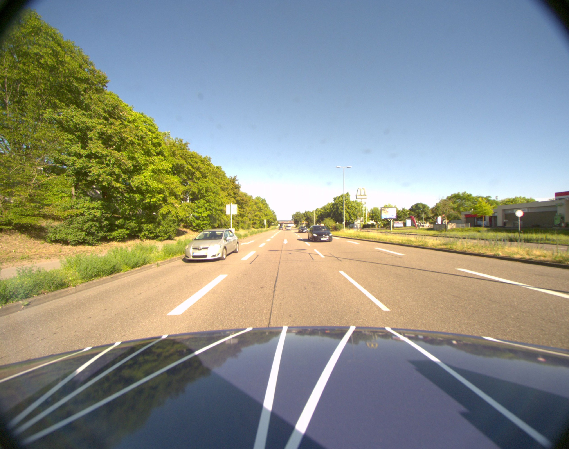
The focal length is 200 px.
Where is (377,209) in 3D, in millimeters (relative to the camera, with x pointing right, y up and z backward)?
(33404, 6268, -72747)

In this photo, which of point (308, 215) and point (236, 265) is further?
point (308, 215)

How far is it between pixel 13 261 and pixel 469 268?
662 inches

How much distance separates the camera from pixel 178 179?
22.0m

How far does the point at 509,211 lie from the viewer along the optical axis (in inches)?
1477

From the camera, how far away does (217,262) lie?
9.55m

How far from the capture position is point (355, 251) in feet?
39.5

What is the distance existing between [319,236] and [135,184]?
45.1ft

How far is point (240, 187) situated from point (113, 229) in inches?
1226

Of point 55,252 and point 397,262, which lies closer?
point 397,262

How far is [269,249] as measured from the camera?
46.2 ft

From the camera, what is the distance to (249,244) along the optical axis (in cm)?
1819

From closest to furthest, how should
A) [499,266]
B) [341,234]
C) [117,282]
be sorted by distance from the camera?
[117,282] → [499,266] → [341,234]

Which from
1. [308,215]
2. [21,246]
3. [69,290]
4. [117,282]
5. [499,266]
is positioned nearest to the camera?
[69,290]

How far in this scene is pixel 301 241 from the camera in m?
20.2

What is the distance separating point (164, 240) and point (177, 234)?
1.58 m

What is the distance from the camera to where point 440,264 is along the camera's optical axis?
311 inches

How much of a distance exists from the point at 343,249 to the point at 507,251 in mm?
7348

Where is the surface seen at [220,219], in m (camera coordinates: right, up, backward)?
(-10.14, 1.18, -30.95)

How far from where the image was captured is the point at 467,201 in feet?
192

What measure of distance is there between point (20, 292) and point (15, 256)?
6.18 metres

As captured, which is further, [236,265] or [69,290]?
[236,265]

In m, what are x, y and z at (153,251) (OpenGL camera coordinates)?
(-6.48, -1.22, -9.83)
